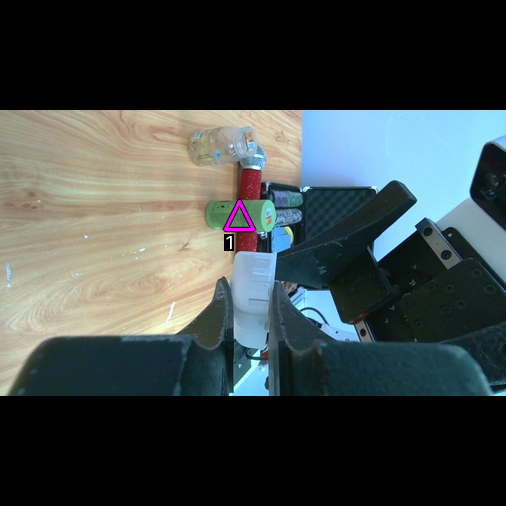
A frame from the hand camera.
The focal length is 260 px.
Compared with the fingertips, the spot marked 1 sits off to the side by 3 cm to the left.
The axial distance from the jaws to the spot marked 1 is 22 cm.
